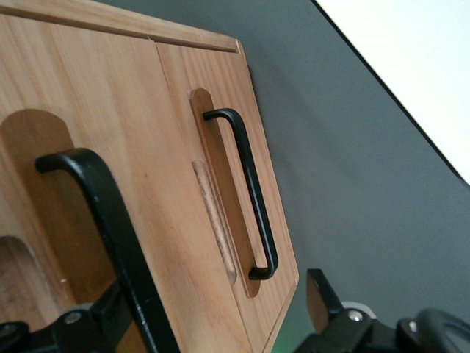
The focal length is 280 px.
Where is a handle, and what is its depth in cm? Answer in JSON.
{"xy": [89, 169], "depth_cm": 11.2}
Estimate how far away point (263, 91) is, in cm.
35.4
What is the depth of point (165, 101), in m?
0.206
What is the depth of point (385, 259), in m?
0.351
